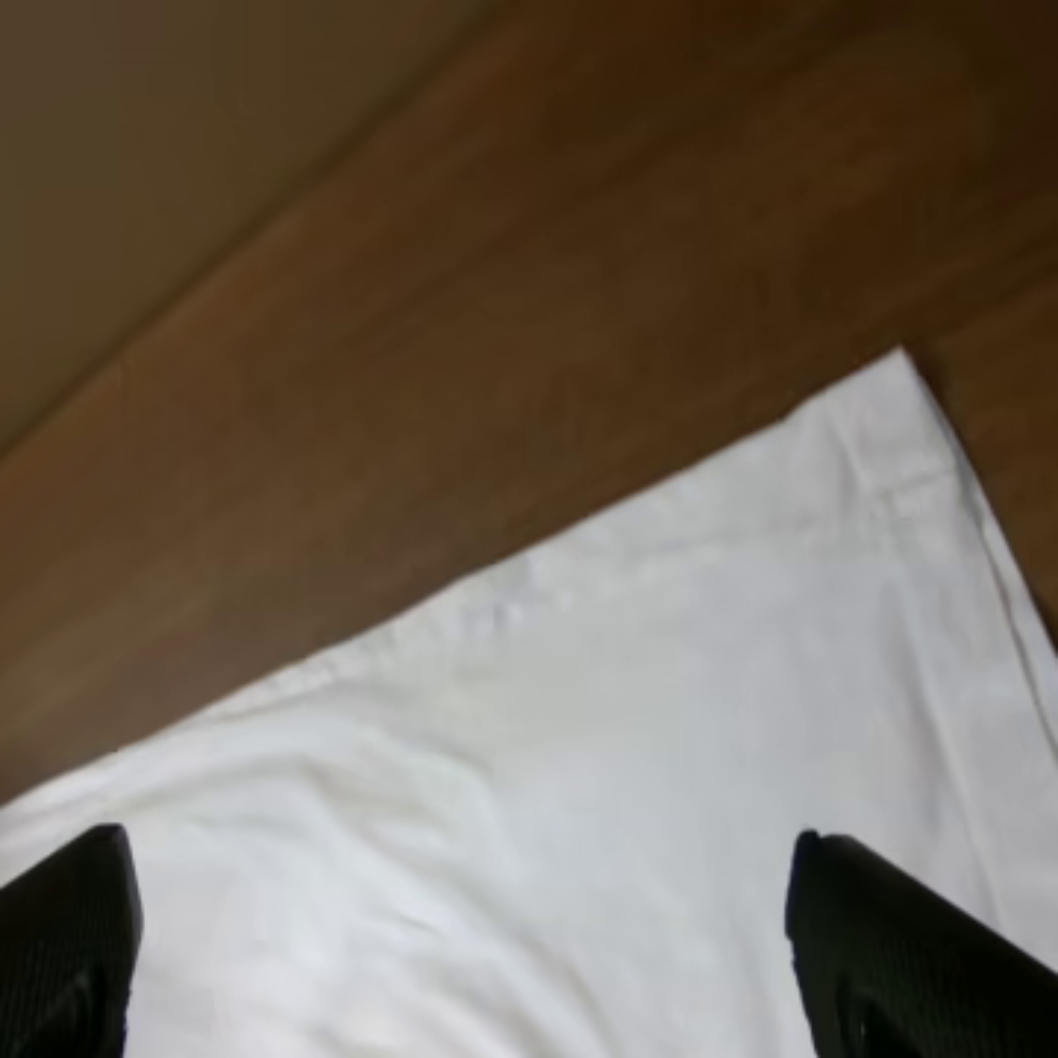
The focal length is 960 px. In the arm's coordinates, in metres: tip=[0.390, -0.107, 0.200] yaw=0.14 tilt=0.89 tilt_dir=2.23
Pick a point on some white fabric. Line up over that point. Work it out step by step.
White fabric: at (465, 827)
Where the gripper would land: (879, 854)
Gap right in the image ≈ -0.138 m
Gap up in the image ≈ 0.006 m
Image right, in the arm's axes = (cos(yaw), sin(yaw)) = (cos(0.14), sin(0.14)) = (0.990, 0.140)
Image up, in the arm's axes = (-sin(yaw), cos(yaw)) = (-0.140, 0.990)
Move = gap right * image right + gap up * image up = -0.138 * (0.990, 0.140) + 0.006 * (-0.140, 0.990) = (-0.137, -0.013) m
New position = tip + move = (0.390, -0.107) + (-0.137, -0.013) = (0.253, -0.120) m
Distance to move = sqrt((-0.137)^2 + (-0.013)^2) = 0.138 m
Already lined up (within 0.02 m)? 0.138 >= 0.02, so no
